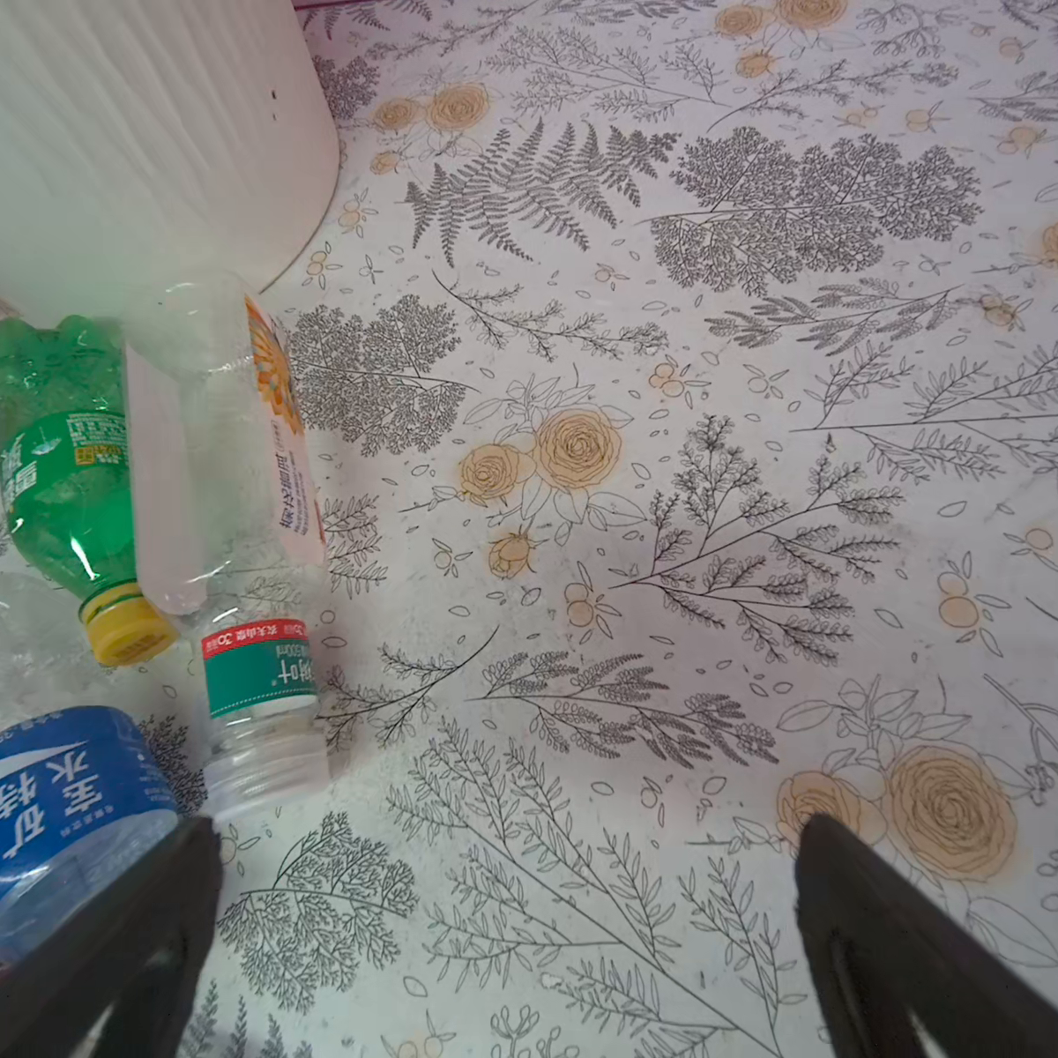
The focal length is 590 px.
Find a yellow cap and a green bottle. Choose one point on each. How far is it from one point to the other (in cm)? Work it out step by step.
Yellow cap: pixel (127, 629), depth ≈ 22.9 cm
Green bottle: pixel (51, 380), depth ≈ 26.0 cm
Gap in the image plane ≈ 11.1 cm
Depth gap = 26.0 - 22.9 = 3.1 cm
Distance = √(gap in the image plane² + depth gap²) = √(11.1² + 3.1²) = 11.5 cm
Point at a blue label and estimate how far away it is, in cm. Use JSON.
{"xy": [63, 777], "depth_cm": 19.4}
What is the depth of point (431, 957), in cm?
20.7
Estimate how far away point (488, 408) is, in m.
0.285
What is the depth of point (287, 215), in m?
0.324
